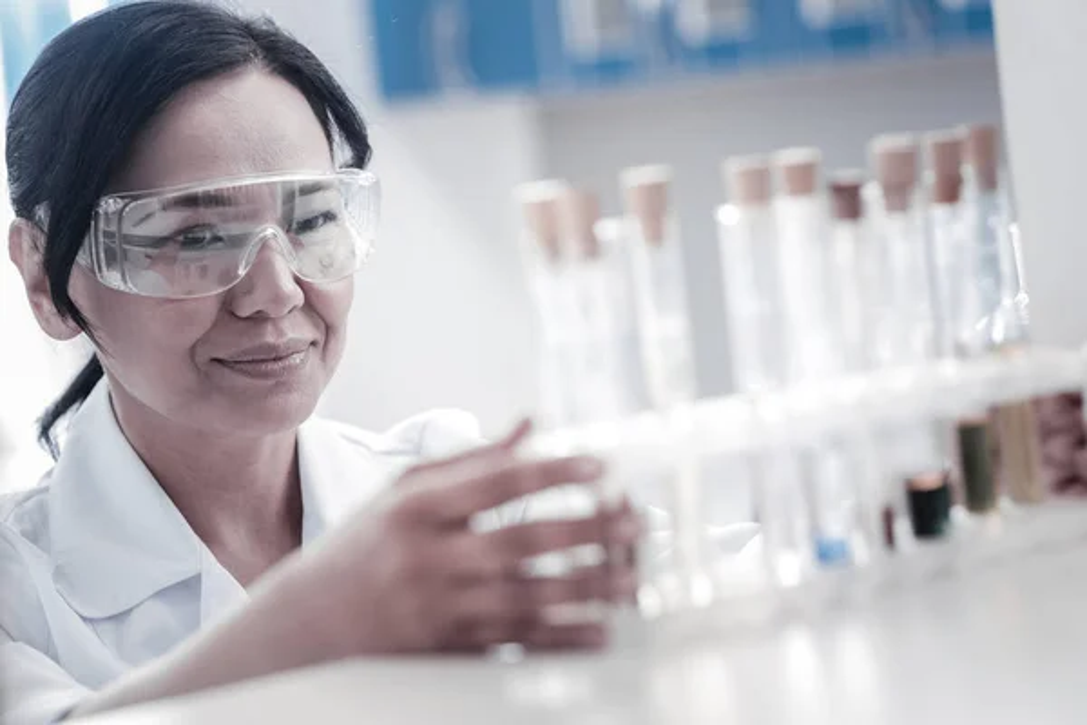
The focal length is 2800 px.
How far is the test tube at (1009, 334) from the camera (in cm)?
116.6
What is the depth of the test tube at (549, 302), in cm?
112.0
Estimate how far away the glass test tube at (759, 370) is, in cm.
113.3
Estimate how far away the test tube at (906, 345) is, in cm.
114.9
